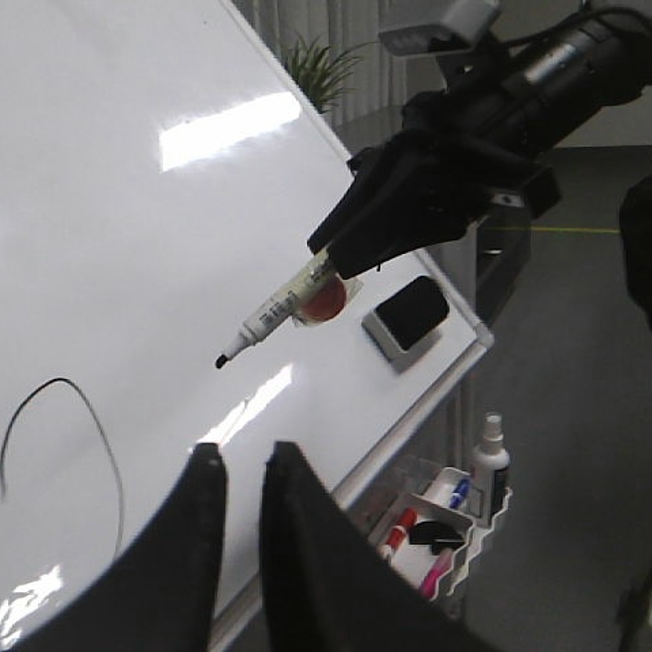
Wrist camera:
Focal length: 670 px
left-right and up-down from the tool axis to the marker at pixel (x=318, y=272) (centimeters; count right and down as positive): 4.3, 4.0
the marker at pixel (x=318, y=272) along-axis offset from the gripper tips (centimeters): 24.2
